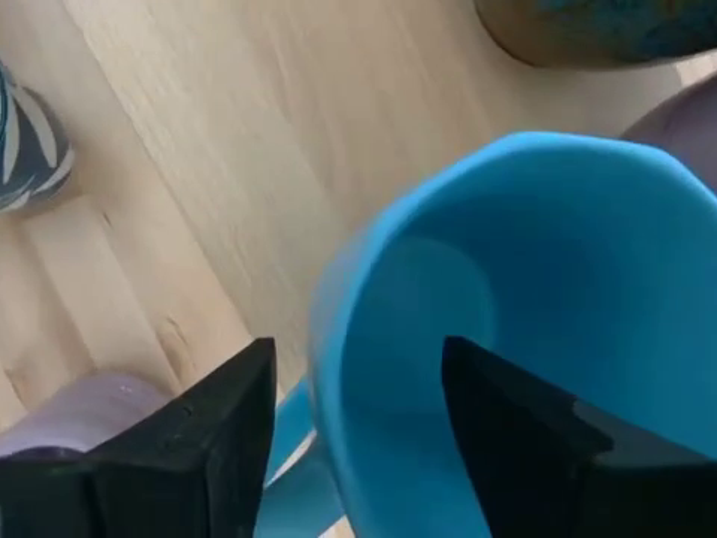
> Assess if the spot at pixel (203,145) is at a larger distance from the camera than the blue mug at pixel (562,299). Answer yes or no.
yes
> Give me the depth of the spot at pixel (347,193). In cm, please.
approximately 17.5cm
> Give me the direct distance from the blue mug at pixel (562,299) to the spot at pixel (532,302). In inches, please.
approximately 0.4in
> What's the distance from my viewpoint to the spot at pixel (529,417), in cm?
approximately 7.2cm
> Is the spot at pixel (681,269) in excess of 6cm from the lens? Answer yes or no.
yes
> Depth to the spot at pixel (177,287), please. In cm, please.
approximately 30.1cm
